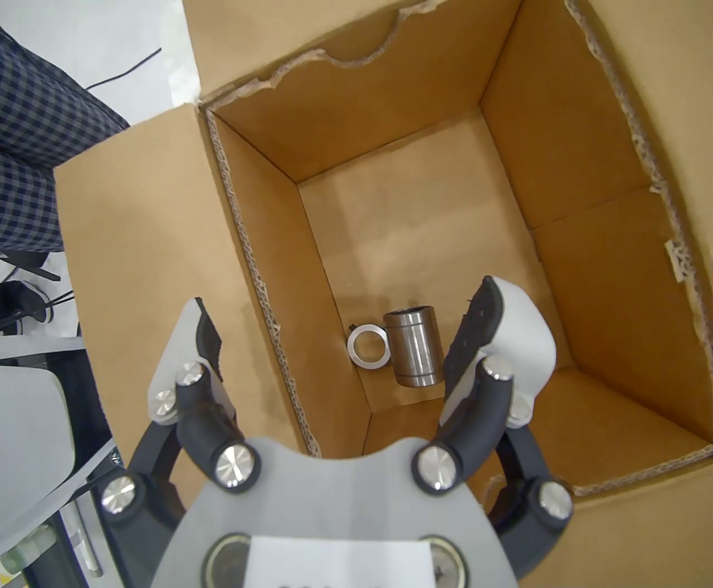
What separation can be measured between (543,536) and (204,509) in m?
0.075

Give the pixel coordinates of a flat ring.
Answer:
(367, 346)

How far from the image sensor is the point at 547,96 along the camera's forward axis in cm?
16.7

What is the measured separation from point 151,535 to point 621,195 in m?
0.247

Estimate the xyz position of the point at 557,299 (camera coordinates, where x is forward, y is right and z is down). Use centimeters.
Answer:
(24.9, 21.0, 1.4)

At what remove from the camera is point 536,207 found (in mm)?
235

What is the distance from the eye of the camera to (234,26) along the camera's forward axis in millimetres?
167

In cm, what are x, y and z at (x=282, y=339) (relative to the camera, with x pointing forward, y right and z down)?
(17.1, -3.9, 3.5)

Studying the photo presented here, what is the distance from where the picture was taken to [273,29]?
0.527ft

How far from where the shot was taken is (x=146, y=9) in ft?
3.623

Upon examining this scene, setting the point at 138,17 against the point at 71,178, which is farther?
the point at 138,17

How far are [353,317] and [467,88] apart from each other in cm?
25.2

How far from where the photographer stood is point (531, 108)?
188 mm

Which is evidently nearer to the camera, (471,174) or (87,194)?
(87,194)

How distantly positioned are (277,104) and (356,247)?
158 mm

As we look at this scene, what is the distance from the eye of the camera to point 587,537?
115 millimetres

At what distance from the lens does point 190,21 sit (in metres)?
0.175

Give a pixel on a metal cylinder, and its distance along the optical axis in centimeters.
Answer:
(414, 348), 24.4 centimeters

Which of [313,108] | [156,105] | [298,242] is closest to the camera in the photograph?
[313,108]
